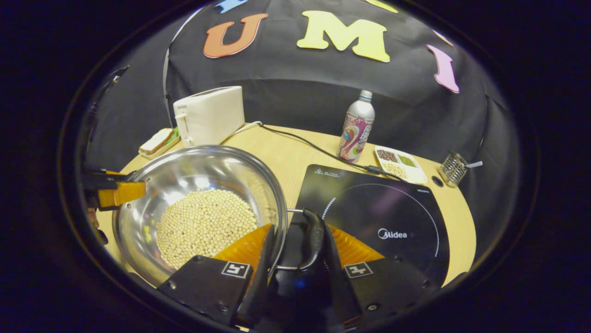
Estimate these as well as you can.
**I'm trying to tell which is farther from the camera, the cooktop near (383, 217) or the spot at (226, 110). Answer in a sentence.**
My answer is the spot at (226, 110).

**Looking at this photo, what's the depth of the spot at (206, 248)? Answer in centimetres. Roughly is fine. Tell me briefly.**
Around 14 centimetres.

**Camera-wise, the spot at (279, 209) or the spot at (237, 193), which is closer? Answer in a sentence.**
Pretty sure it's the spot at (279, 209).

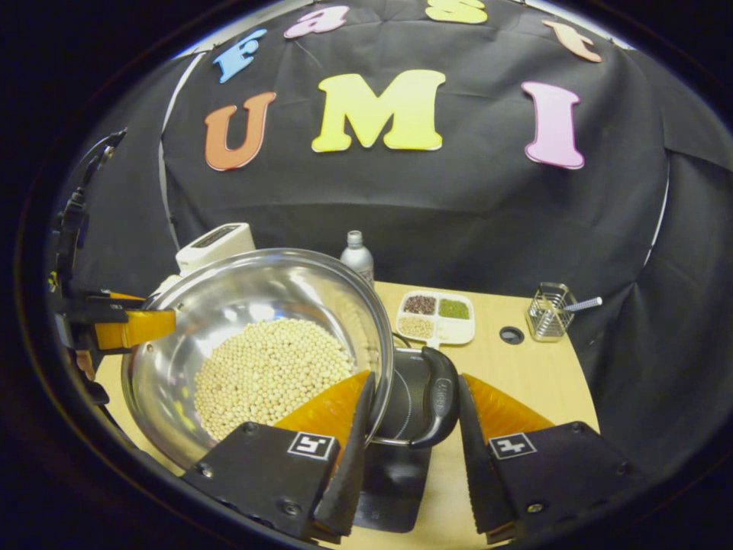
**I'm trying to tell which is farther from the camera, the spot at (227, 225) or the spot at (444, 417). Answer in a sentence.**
My answer is the spot at (227, 225).

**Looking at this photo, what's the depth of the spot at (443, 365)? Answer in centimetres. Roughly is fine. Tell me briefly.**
Around 14 centimetres.

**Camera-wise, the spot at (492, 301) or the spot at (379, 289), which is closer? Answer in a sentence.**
Pretty sure it's the spot at (492, 301).

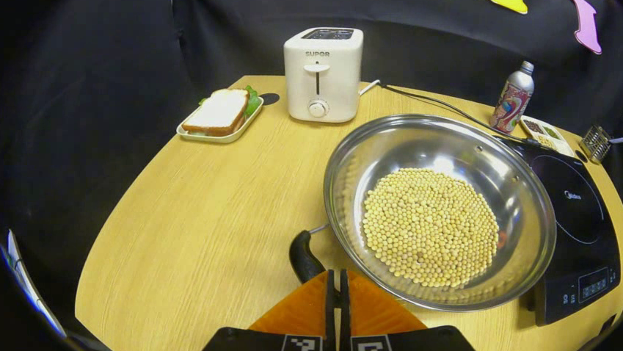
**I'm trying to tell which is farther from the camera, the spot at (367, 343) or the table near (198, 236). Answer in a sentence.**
My answer is the table near (198, 236).

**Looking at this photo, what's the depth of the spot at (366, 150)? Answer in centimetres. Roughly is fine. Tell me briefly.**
Around 28 centimetres.

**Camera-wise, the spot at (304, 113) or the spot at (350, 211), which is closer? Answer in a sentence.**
Pretty sure it's the spot at (350, 211).

